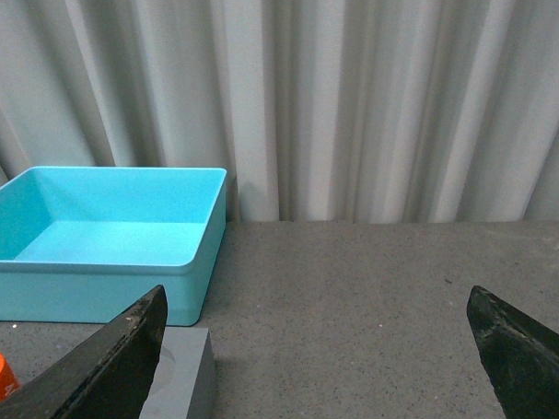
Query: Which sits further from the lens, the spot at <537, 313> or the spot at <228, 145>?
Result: spot at <228, 145>
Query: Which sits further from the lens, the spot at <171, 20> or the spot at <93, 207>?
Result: spot at <93, 207>
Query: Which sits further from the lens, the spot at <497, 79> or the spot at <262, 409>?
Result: spot at <497, 79>
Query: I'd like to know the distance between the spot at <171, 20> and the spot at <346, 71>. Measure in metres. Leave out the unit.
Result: 0.250
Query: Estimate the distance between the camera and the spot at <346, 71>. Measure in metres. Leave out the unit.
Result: 0.526
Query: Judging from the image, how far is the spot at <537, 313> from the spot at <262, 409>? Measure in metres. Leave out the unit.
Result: 0.355
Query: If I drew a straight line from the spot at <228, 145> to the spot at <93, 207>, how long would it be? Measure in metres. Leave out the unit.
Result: 0.251
